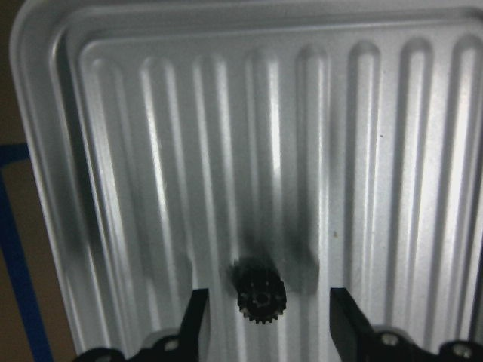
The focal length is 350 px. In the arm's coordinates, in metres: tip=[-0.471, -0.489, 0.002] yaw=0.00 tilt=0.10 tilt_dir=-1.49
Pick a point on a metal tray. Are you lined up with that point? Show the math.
Metal tray: at (205, 135)
Going straight down, the gripper lands at: (268, 307)
Gap right in the picture ≈ -0.025 m
Gap up in the picture ≈ 0.079 m
Picture right, in the arm's axes = (cos(yaw), sin(yaw)) = (cos(0.00), sin(0.00)) = (1.000, 0.000)
Picture up, in the arm's axes = (-sin(yaw), cos(yaw)) = (0.000, 1.000)
Move = gap right * picture right + gap up * picture up = -0.025 * (1.000, 0.000) + 0.079 * (0.000, 1.000) = (-0.025, 0.079) m
Goal = tip + move = (-0.471, -0.489) + (-0.025, 0.079) = (-0.496, -0.410) m
Length of the move = sqrt((-0.025)^2 + 0.079^2) = 0.083 m
Lined up (within 0.02 m)? 0.083 >= 0.02, so no
